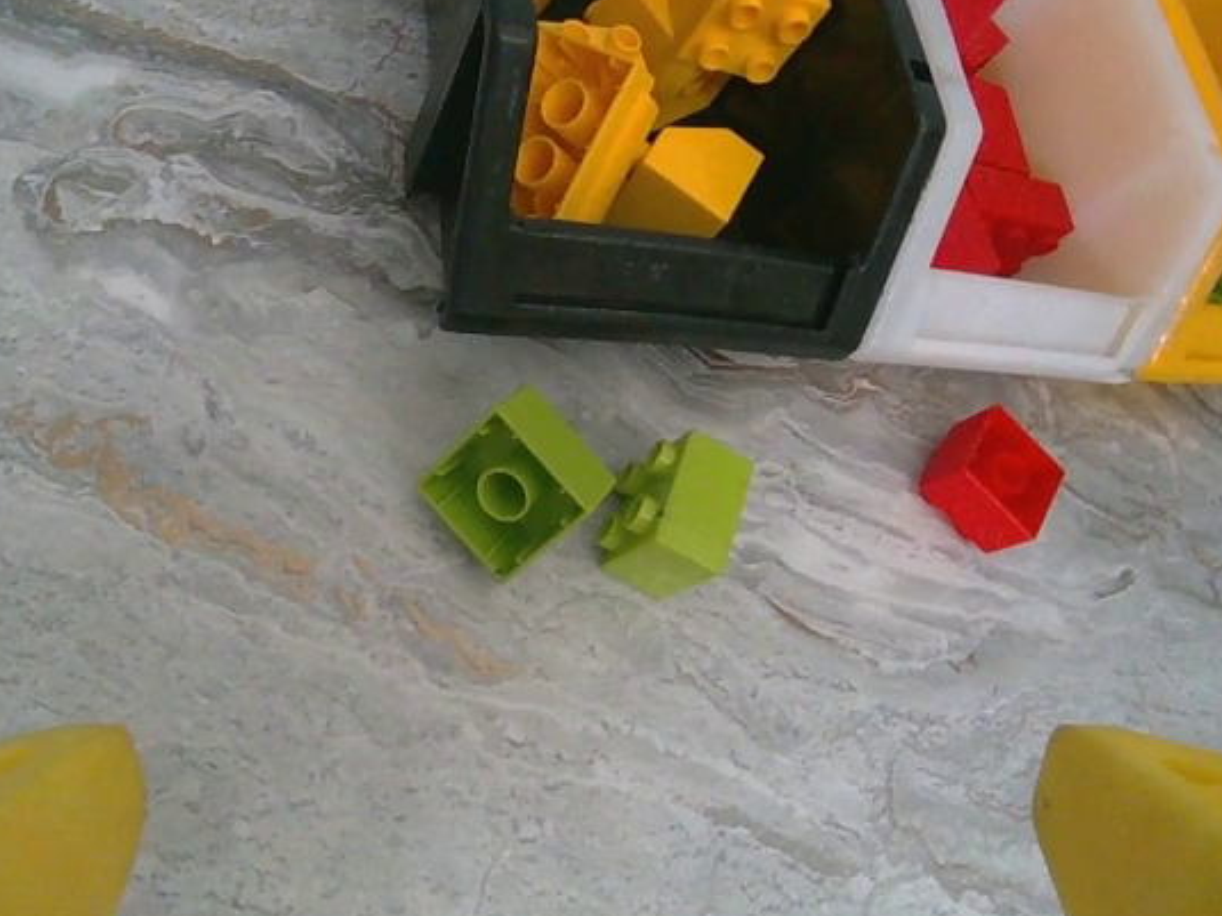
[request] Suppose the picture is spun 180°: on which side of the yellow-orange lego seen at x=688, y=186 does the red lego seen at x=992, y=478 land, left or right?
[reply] left
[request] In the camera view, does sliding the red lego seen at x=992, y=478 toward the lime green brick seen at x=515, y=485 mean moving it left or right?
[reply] left
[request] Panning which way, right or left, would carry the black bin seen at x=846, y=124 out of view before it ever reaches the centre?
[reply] left
